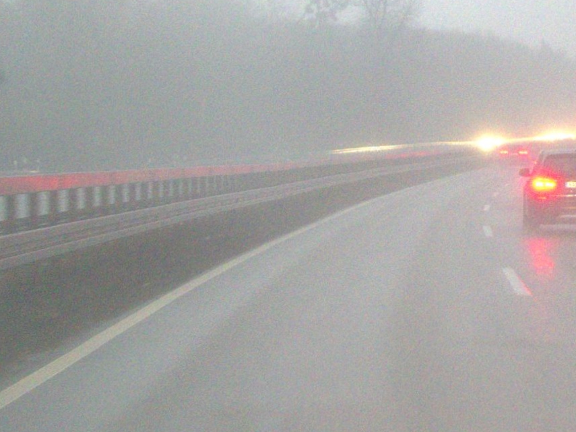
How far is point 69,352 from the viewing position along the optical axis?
17573 mm

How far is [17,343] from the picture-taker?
17260mm

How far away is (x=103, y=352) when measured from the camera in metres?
17.5

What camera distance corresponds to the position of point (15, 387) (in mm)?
15290

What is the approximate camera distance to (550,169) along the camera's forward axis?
42.7 meters

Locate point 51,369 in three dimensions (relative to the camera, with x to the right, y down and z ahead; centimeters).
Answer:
(-160, 103, 1573)

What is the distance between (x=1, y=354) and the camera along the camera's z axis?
659 inches

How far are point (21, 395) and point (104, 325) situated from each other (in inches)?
210

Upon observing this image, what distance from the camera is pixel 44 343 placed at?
17571 millimetres

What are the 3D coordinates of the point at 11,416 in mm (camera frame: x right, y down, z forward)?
(-1591, 1142, 13389)

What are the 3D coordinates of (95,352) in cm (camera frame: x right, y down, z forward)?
(-145, 102, 1758)

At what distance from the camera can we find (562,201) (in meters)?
42.5

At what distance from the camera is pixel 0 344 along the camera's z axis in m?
17.1
